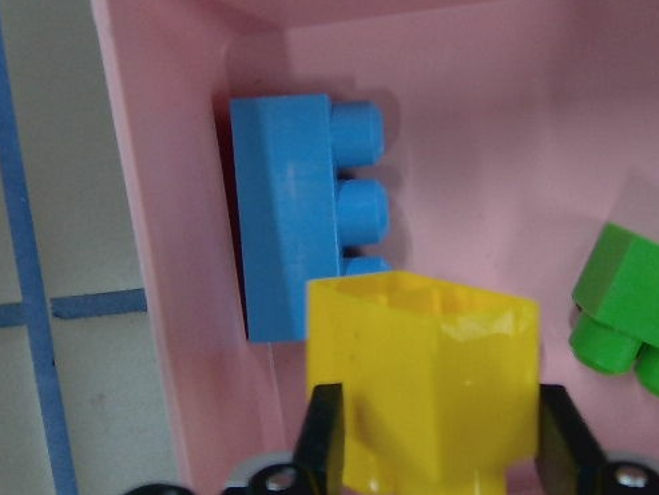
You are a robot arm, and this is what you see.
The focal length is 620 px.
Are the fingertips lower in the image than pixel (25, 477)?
No.
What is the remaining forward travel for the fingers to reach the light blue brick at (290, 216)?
About 8.3 cm, forward only.
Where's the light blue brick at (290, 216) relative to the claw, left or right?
Hmm, left.
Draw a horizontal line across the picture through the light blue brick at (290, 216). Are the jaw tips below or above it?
The jaw tips appear below the light blue brick at (290, 216) in the picture.
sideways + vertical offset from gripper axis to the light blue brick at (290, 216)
You'd move 5.5 cm to the left and 3.9 cm up.
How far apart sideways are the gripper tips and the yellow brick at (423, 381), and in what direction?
I'd say 0.7 cm to the left.
